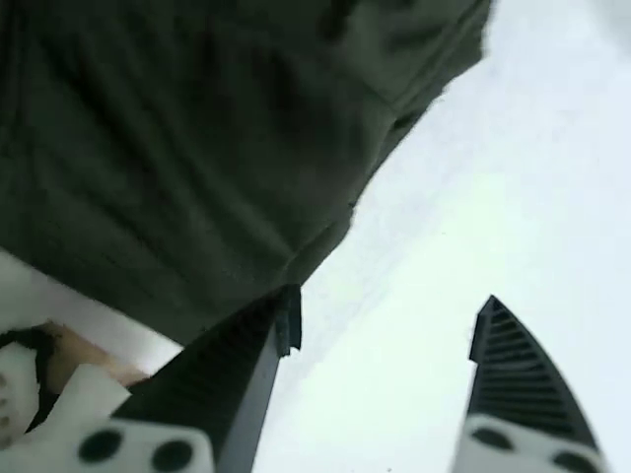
[request] Based on this photo, what's the distance between the point at (347, 196) and the dark shirt @ (178, 148)? Reply in plain English.
[reply] The distance is about 2.7 inches.
[request] Is the dark shirt @ (178, 148) set back farther from the camera than the table @ (473, 197)? Return a boolean.
[reply] False
[request] Please tell me the depth of the point at (506, 94) as seen from the camera. Reply in plain English.
[reply] Around 7.1 inches.
[request] The point at (567, 425) and the point at (520, 127): which of them is farther from the lens? Reply in plain English.
[reply] I'd go with the point at (520, 127).
[request] Checking: how far is the point at (398, 94) from the table @ (473, 197)? Reply in plain English.
[reply] My estimate is 2.2 inches.
[request] What is the depth value of the point at (426, 131)? Reply in plain English.
[reply] Depth: 7.1 inches.
[request] So how far away from us is the point at (398, 94) in this picture? Reply in plain English.
[reply] 6.8 inches, roughly.
